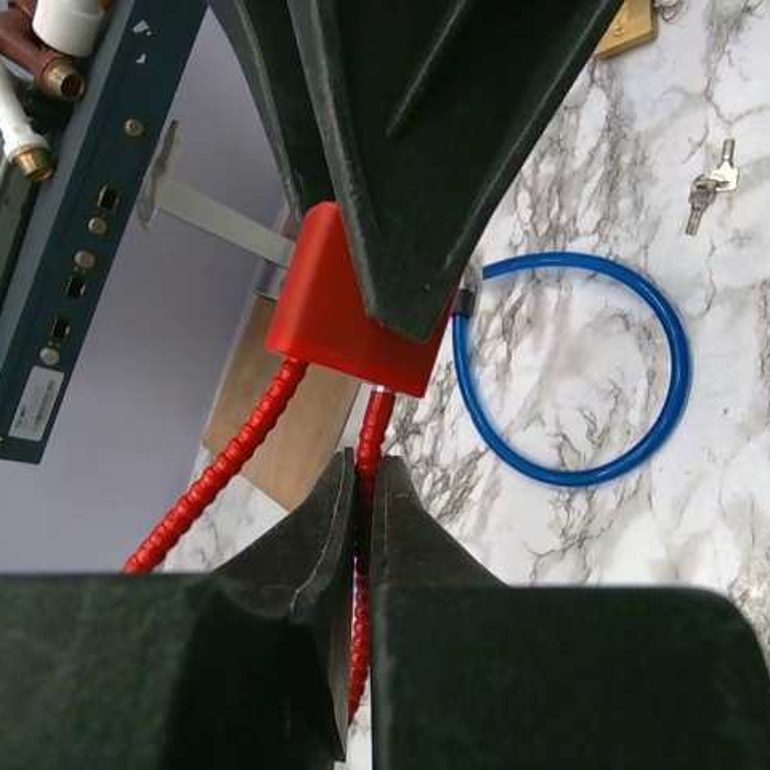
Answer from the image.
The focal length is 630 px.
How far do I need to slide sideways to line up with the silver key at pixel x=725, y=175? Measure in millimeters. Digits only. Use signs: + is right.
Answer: +246
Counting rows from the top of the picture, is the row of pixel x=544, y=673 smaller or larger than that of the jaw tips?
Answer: larger
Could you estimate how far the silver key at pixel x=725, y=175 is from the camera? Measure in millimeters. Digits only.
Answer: 454
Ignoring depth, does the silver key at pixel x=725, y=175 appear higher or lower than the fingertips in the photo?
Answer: higher
